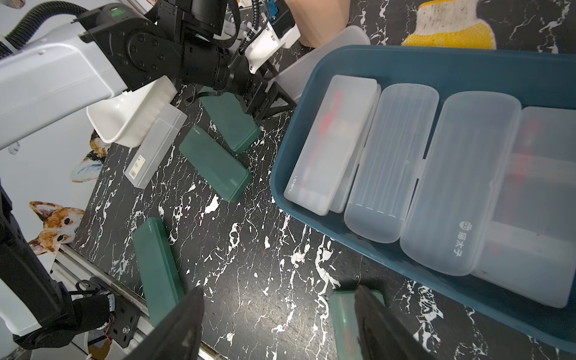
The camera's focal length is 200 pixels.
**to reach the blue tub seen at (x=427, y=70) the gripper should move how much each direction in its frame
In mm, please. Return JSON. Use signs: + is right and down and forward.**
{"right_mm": 199, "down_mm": -92, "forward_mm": 248}

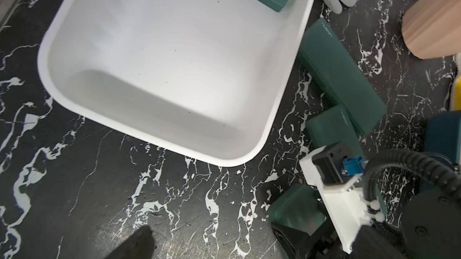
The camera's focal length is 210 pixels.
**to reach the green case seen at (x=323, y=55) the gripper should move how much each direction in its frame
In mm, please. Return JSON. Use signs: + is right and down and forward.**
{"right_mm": 111, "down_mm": -23, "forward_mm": 287}

